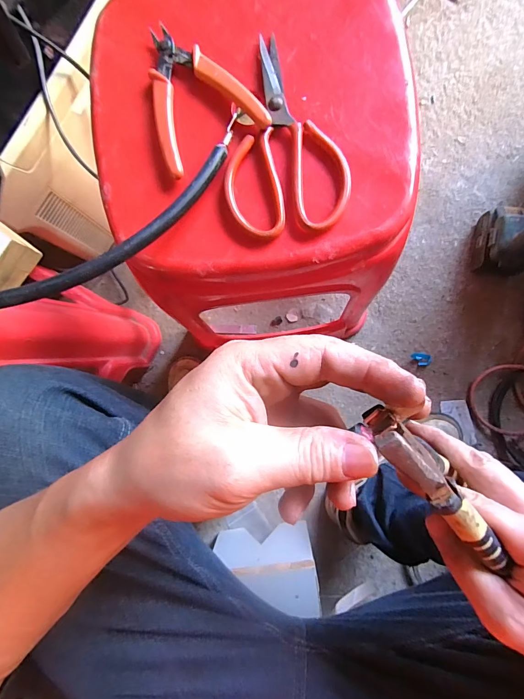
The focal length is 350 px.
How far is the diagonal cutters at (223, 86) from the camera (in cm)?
27.4
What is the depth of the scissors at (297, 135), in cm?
27.3
